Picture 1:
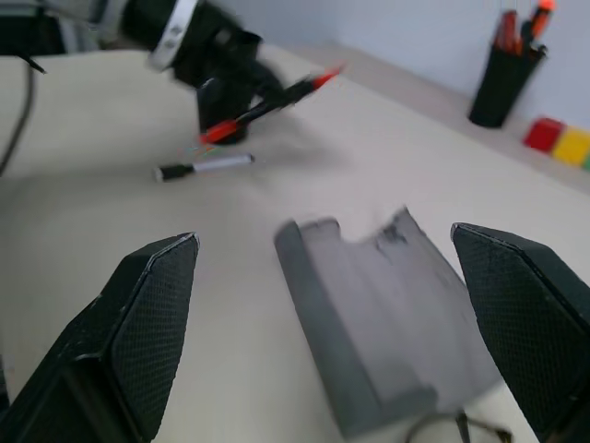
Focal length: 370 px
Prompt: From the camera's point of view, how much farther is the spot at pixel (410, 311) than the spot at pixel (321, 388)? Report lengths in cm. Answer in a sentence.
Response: In this image, the spot at pixel (410, 311) is behind the spot at pixel (321, 388) by roughly 5.3 cm.

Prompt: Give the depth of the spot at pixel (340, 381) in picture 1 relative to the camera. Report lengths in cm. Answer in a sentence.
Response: The estimated depth of the spot at pixel (340, 381) in picture 1 from the camera is 19.7 cm.

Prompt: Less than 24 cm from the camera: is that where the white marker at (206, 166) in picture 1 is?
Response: Nope

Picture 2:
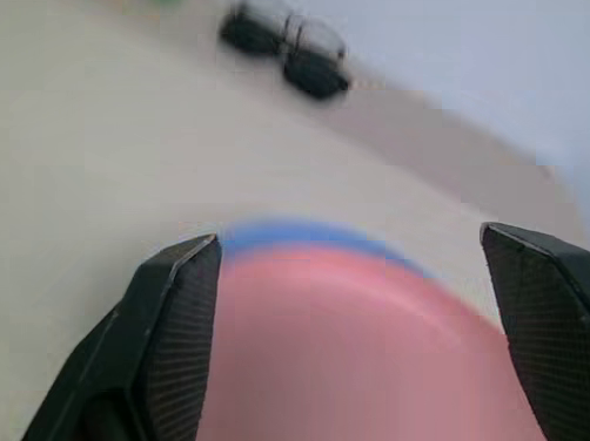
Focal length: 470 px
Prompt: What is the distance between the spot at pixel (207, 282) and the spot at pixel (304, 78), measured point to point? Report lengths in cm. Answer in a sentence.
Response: Going straight from the spot at pixel (207, 282) to the spot at pixel (304, 78) covers 40.3 cm.

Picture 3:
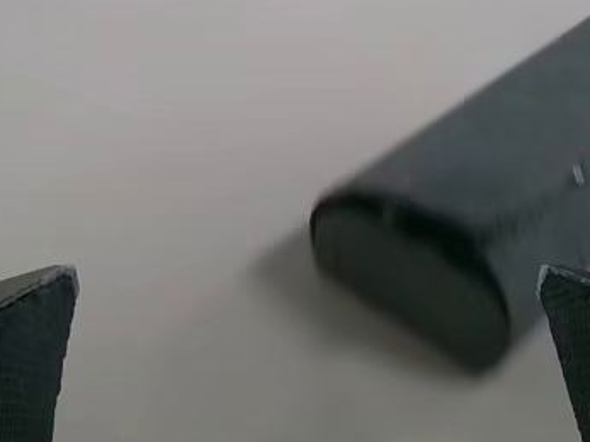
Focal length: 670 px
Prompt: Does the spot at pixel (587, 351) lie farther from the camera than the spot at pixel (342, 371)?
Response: Nope

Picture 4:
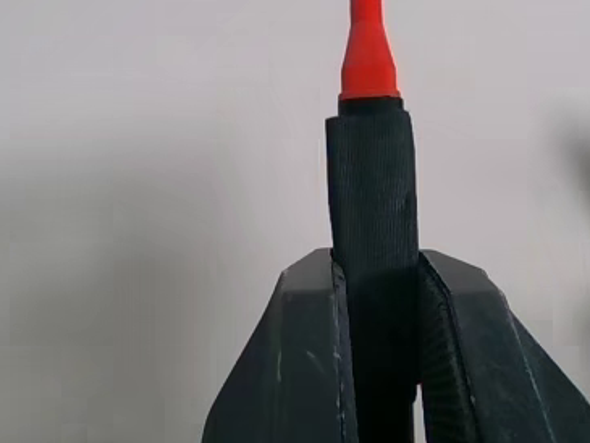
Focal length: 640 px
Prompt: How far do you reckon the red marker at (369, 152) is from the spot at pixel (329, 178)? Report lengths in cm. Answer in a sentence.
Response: From the red marker at (369, 152) to the spot at pixel (329, 178) it is 0.8 cm.

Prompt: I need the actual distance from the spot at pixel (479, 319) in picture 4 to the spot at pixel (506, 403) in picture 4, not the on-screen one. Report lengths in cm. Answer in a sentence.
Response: Measured in 3D, the distance from the spot at pixel (479, 319) in picture 4 to the spot at pixel (506, 403) in picture 4 is 1.2 cm.

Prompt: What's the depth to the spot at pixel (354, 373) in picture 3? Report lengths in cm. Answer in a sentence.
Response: Relative to the camera, the spot at pixel (354, 373) in picture 3 sits at a depth of 15.7 cm.

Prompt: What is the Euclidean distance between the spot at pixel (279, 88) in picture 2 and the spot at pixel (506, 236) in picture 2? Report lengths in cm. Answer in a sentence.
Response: The distance separating the spot at pixel (279, 88) in picture 2 and the spot at pixel (506, 236) in picture 2 is roughly 38.6 cm.

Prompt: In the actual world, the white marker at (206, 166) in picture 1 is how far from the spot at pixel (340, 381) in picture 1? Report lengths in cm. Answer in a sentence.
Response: The distance separating the white marker at (206, 166) in picture 1 and the spot at pixel (340, 381) in picture 1 is roughly 26.9 cm.

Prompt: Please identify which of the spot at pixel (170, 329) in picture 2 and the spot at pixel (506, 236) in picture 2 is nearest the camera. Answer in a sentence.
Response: Weighing the spot at pixel (170, 329) in picture 2 against the spot at pixel (506, 236) in picture 2 for camera distance, the nearer is the spot at pixel (170, 329) in picture 2.

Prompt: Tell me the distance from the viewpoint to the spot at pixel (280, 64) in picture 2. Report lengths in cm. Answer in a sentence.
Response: The spot at pixel (280, 64) in picture 2 has a depth from the camera of 48.7 cm.

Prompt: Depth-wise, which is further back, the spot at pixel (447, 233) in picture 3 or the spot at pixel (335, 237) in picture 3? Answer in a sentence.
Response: From the camera's viewpoint, the farther of the spot at pixel (447, 233) in picture 3 and the spot at pixel (335, 237) in picture 3 is the spot at pixel (335, 237) in picture 3.

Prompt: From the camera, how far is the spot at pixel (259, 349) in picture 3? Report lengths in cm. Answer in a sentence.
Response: The spot at pixel (259, 349) in picture 3 appears at a camera distance of 16.1 cm.

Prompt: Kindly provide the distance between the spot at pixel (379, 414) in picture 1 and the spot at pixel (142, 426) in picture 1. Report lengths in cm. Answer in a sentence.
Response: Going straight from the spot at pixel (379, 414) in picture 1 to the spot at pixel (142, 426) in picture 1 covers 16.5 cm.

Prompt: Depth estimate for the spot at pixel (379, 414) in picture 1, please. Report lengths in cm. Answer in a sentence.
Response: The image puts the spot at pixel (379, 414) in picture 1 at a depth of 19.5 cm.

